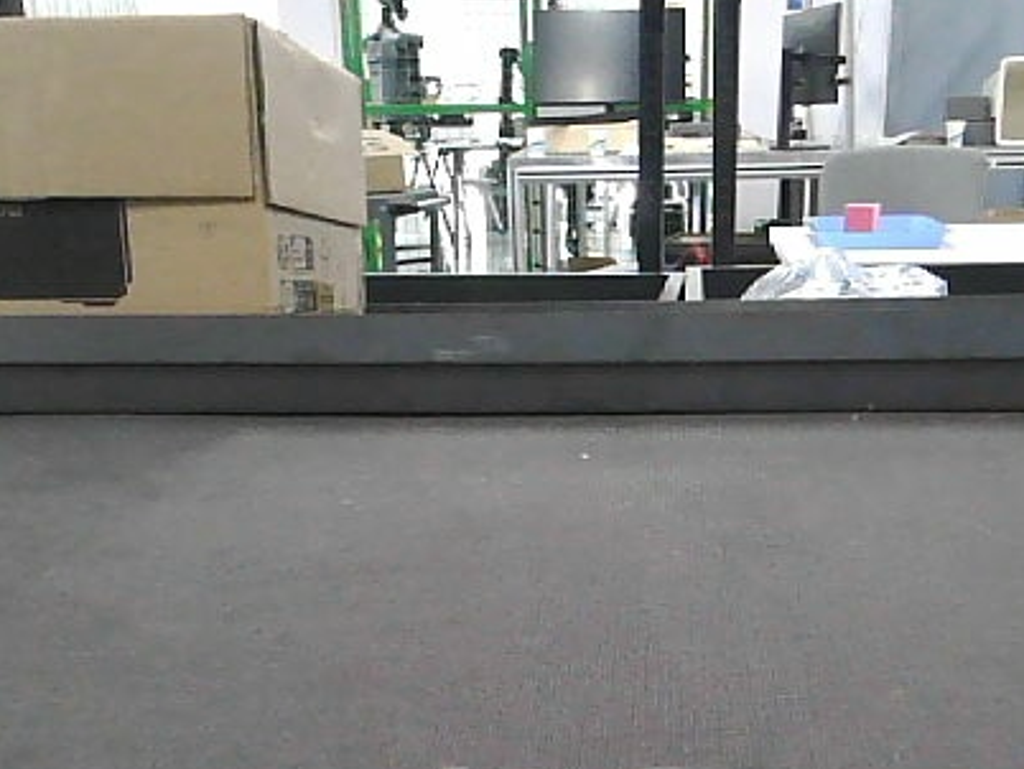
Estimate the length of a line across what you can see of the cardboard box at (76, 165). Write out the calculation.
Actual span ≈ 21.2 cm
Edge pixels: (76, 21), (76, 309)
Span in pixels = 309 - 21 = 288 px
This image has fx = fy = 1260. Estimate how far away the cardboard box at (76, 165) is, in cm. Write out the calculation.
Depth = focal length · actual span / span in pixels = 1260 · 21.2 / 288 = 92.8 cm
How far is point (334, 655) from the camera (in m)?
0.57
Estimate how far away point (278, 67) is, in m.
0.98
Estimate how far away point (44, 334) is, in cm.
97.1
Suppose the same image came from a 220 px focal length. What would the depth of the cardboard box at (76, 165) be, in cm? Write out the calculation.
Depth = focal length · actual span / span in pixels = 220 · 21.2 / 288 = 16.2 cm
